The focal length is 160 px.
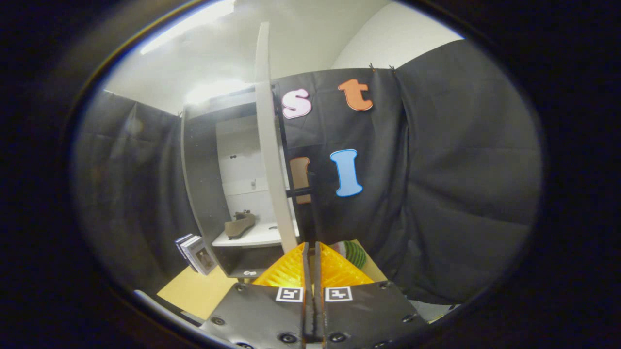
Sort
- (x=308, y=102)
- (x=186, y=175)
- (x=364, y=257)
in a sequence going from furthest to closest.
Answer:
(x=308, y=102) → (x=364, y=257) → (x=186, y=175)

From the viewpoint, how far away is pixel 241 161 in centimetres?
66.9

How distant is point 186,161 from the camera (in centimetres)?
40.1

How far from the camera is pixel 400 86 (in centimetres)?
72.2

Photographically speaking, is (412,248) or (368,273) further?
(412,248)

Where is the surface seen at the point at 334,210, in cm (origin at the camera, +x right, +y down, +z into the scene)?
(11.3, 20.0, 92.5)

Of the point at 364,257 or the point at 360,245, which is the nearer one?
the point at 364,257

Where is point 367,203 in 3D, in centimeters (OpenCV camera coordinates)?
(30.5, 15.2, 89.1)

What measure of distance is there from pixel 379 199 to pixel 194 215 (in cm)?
91.3

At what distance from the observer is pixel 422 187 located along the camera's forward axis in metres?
0.73

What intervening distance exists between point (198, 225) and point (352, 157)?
82.2 cm

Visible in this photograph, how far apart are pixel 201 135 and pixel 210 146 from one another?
8.5cm

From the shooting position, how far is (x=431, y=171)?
0.66 meters

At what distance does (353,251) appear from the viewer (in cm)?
62.0

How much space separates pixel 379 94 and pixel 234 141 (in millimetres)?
866

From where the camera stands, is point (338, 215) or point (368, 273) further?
point (338, 215)

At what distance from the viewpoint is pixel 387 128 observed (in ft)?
2.61

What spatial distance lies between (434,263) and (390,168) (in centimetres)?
70.3

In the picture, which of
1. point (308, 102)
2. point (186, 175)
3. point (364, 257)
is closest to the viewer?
point (186, 175)

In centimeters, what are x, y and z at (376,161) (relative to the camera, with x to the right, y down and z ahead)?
(34.8, -12.5, 85.4)

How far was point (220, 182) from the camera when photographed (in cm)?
63.8

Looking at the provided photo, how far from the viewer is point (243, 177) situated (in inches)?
26.85

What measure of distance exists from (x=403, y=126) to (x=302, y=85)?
0.68 meters
